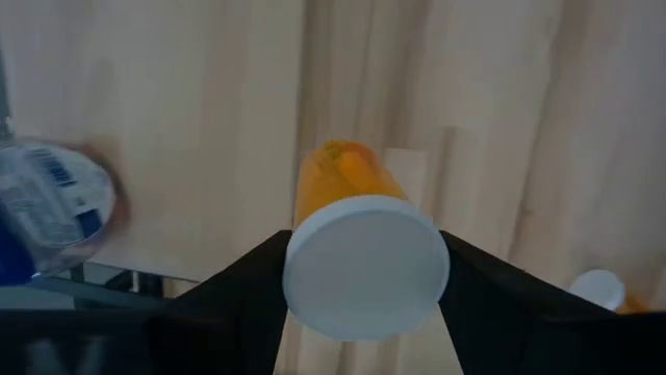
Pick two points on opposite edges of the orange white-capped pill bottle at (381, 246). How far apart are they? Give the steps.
True size ≈ 4.1 cm
Edges: (294, 231), (449, 258)
Size in the image = √((449 − 294)² + (258 − 231)²) = 157 px
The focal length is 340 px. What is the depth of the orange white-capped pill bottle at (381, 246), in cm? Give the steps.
Distance = focal length × true size / size in the image = 340 × 4.1 / 157 = 8.9 cm
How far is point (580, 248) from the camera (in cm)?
32.7
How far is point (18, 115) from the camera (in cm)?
22.0
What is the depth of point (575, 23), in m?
0.285
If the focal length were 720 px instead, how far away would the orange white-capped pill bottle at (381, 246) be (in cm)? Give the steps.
Distance = focal length × true size / size in the image = 720 × 4.1 / 157 = 18.8 cm
